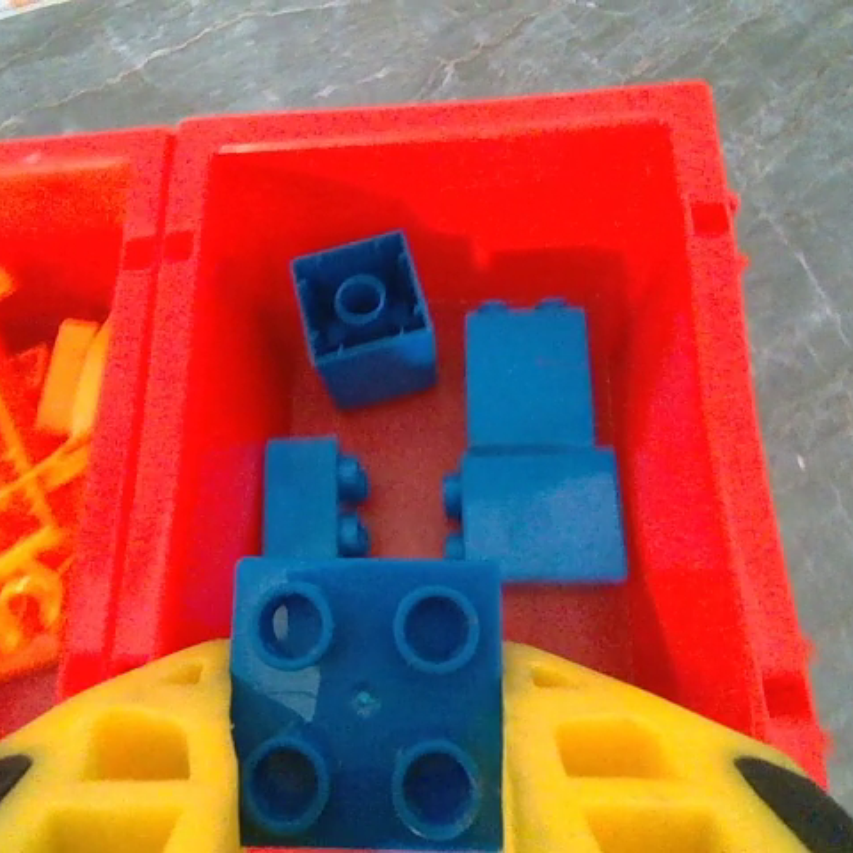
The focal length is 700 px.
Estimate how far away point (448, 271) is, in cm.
20.5
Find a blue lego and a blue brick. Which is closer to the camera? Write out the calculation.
Blue lego: pixel (365, 661), depth ≈ 7.8 cm
Blue brick: pixel (313, 484), depth ≈ 17.7 cm
Comparison: 7.8 < 17.7
Answer: blue lego
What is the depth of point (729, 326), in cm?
13.1
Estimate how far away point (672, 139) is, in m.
0.145
